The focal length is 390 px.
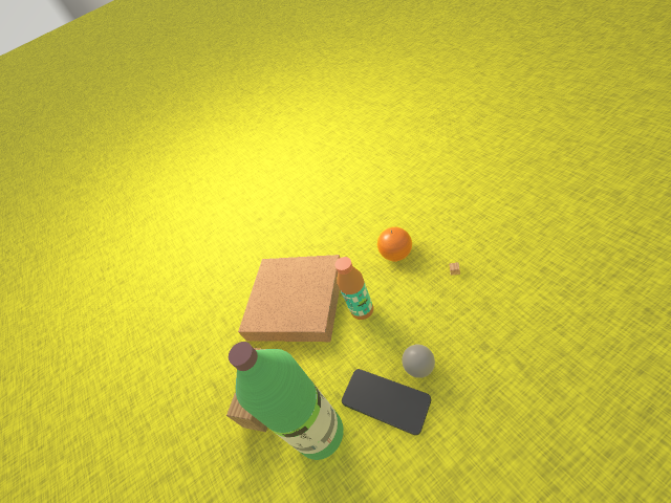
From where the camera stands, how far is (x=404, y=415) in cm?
65.9

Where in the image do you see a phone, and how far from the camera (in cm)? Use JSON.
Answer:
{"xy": [387, 401], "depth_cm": 68.0}

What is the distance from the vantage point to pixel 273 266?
0.913m

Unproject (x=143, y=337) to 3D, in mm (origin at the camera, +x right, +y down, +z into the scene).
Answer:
(-456, 205, 936)

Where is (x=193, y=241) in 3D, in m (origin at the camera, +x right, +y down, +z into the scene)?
(-0.402, -0.028, 1.117)

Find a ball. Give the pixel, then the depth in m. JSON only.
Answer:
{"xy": [418, 361], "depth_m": 0.664}

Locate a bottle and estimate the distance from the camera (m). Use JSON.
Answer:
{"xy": [285, 400], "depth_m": 0.490}

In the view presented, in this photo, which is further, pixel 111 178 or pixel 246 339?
pixel 111 178

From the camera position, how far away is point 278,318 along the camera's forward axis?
2.674ft

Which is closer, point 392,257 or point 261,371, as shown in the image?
point 261,371

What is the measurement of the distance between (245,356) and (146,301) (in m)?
0.677

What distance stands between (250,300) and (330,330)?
7.81 inches

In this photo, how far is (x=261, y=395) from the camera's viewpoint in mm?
478

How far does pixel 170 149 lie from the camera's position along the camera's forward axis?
151.4cm

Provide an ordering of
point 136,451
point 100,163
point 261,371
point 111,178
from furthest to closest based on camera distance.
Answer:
point 100,163 → point 111,178 → point 136,451 → point 261,371

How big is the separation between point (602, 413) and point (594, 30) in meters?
1.225

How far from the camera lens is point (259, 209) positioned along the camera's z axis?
3.709 ft

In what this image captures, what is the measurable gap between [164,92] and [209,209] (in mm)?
1055

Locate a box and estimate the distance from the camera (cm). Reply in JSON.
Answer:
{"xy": [293, 300], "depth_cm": 83.4}

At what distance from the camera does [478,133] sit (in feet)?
3.554

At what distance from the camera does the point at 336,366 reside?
2.484ft
